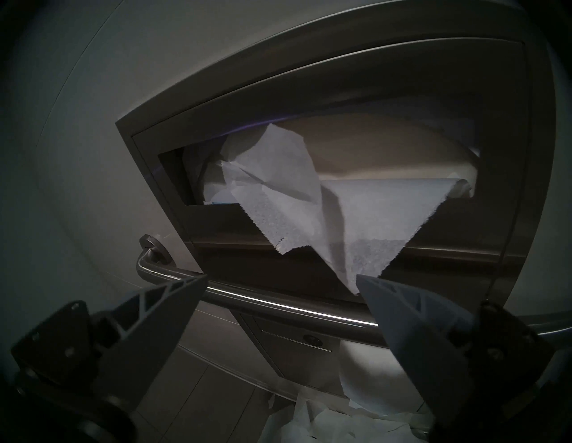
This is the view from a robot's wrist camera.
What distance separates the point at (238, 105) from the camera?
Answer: Approximately 7.0 in.
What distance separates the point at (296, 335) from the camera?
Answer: Approximately 15.5 in.
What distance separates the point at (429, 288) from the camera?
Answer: Approximately 8.9 in.
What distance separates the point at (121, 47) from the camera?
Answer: Approximately 7.4 in.
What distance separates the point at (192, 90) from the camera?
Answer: Approximately 7.3 in.
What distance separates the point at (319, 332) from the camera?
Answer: Approximately 8.5 in.
